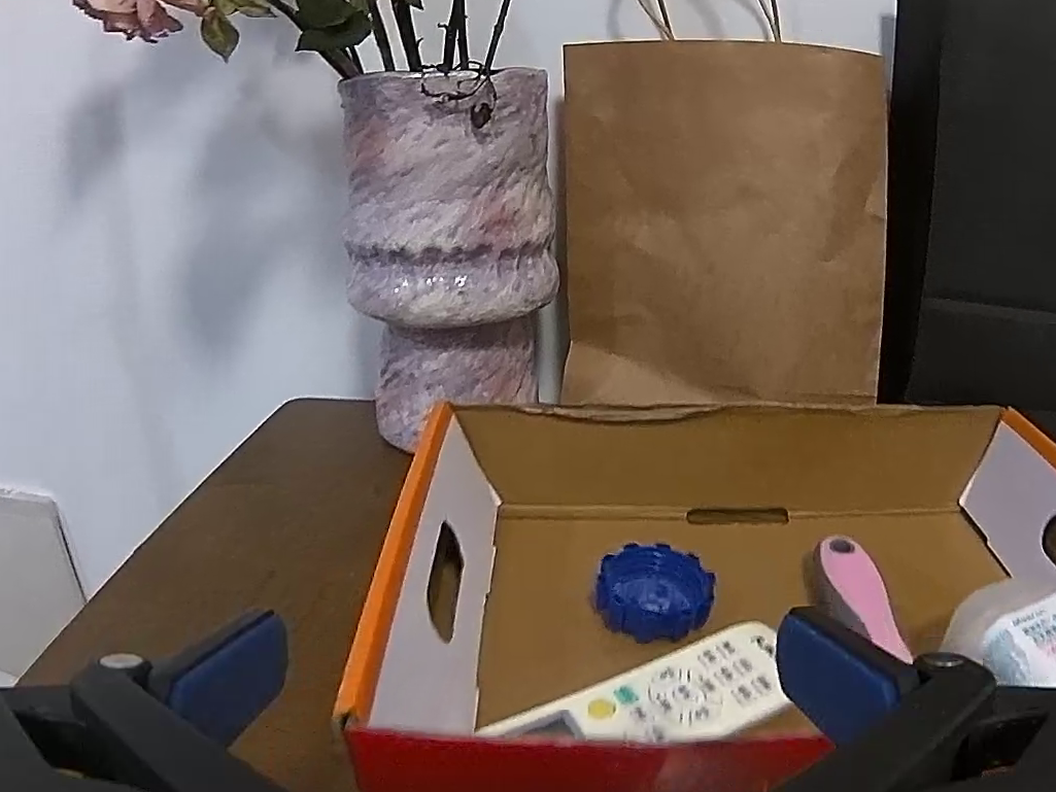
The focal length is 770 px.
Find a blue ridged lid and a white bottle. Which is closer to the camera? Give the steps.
Blue ridged lid: pixel (649, 590), depth ≈ 33.9 cm
White bottle: pixel (1027, 631), depth ≈ 25.7 cm
Compare the depths: 25.7 < 33.9
Closer to the camera: white bottle
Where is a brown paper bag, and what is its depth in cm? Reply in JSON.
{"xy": [723, 167], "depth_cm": 44.2}
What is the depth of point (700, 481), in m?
0.422
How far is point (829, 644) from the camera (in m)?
0.118
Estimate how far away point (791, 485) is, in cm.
42.2
